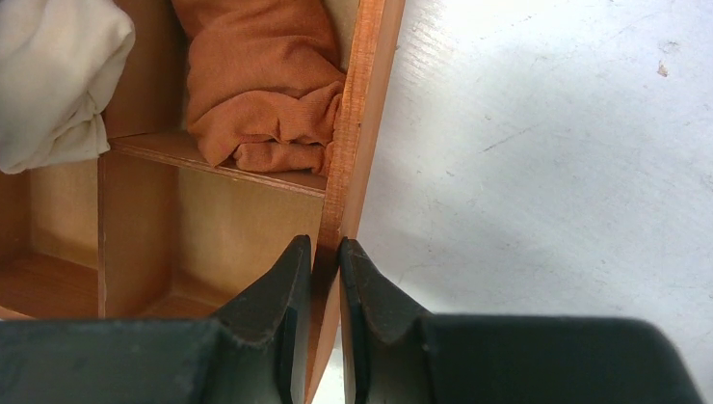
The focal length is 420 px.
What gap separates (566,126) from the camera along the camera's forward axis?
0.515 feet

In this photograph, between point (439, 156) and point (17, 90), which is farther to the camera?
point (439, 156)

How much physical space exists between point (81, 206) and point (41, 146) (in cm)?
9.0

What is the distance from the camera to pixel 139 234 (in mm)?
172

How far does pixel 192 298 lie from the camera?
0.659 feet

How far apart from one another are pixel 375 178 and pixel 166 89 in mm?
92

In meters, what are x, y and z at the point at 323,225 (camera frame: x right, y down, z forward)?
(-0.010, 0.007, 0.128)

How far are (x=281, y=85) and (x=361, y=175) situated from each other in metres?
0.042

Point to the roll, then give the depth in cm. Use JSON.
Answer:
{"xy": [42, 71], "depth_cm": 12.1}

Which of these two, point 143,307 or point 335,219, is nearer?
point 335,219

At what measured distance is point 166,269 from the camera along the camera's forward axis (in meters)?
0.195

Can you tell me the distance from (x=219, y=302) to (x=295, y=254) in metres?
0.096

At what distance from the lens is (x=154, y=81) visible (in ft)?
0.510

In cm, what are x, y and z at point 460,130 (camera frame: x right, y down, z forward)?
(4.0, -2.8, 16.4)

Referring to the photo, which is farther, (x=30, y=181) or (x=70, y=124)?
(x=30, y=181)

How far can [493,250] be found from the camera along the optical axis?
17.3 centimetres

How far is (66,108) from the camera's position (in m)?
0.123

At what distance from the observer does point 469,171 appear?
0.549 ft
